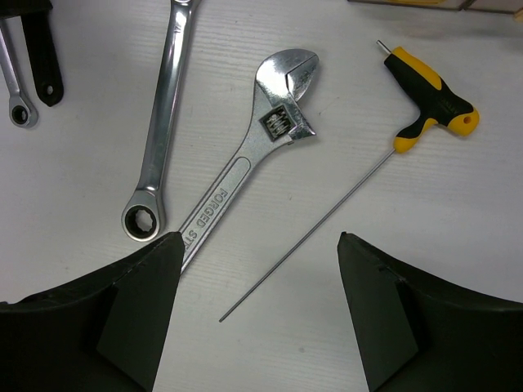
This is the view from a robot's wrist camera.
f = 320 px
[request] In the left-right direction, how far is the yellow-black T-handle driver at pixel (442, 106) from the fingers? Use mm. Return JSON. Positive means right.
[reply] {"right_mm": 124}
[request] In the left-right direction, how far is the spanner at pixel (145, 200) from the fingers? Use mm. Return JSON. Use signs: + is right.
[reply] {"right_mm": -93}
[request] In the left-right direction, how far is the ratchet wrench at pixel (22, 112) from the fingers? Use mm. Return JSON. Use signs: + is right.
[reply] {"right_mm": -210}
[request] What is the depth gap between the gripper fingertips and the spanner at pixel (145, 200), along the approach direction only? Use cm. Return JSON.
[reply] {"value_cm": 8.7}
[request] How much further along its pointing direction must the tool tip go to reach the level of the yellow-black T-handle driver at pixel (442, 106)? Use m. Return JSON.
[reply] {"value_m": 0.106}
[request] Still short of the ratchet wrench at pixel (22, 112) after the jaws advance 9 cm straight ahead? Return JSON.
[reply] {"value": true}
